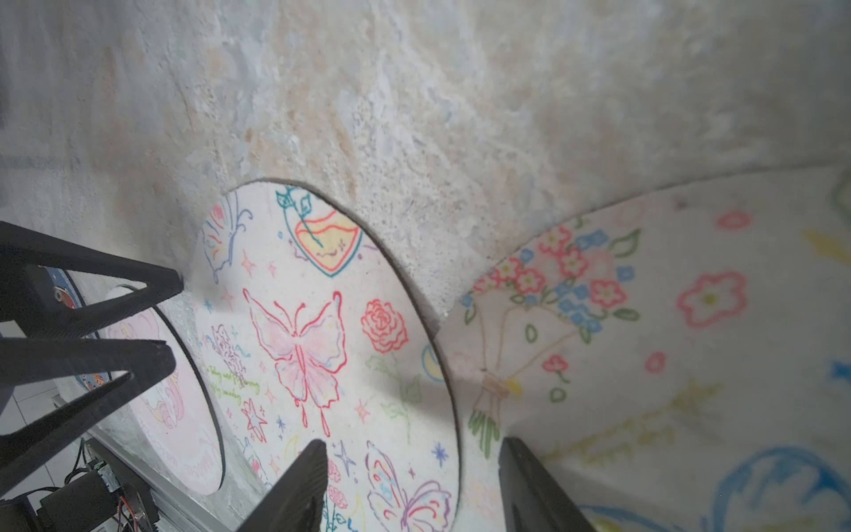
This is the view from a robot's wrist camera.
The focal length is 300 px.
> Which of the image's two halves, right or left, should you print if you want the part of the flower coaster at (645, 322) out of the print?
left
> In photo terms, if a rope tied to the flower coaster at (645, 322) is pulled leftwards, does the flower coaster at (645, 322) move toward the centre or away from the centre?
toward the centre
